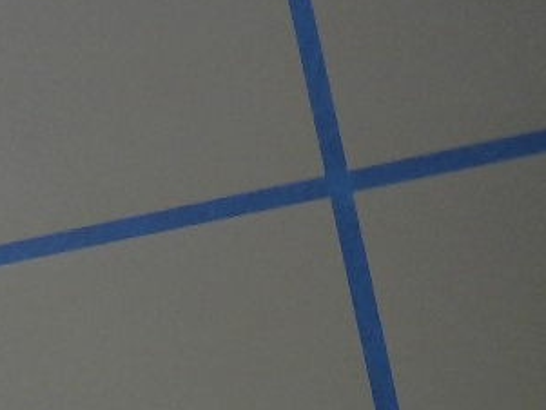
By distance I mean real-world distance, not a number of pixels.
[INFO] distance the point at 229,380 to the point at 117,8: 18.2cm
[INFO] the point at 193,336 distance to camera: 37.7cm
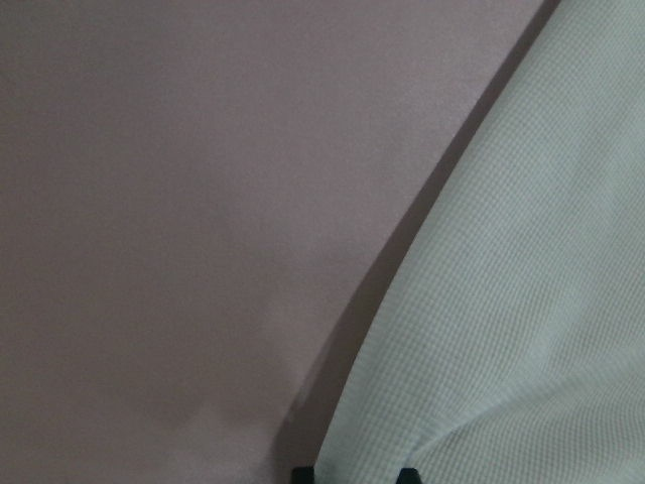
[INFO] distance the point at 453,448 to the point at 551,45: 16.0cm
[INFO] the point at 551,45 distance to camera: 18.7cm
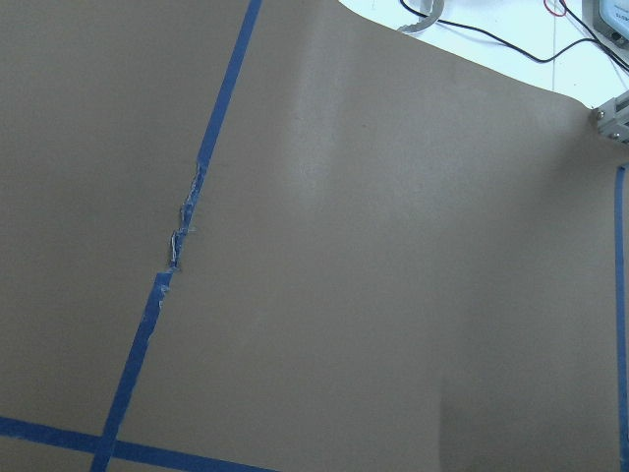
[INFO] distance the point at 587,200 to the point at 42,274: 47.3cm
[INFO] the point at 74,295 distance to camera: 30.1cm
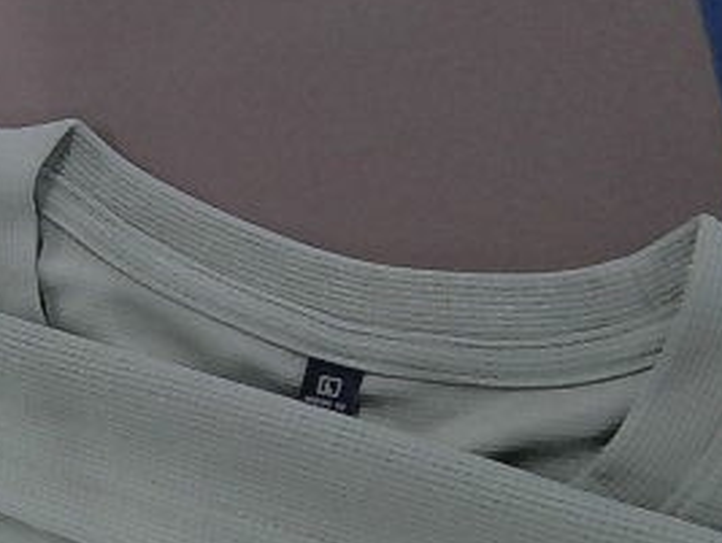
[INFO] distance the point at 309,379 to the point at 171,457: 4.0cm
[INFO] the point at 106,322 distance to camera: 32.4cm
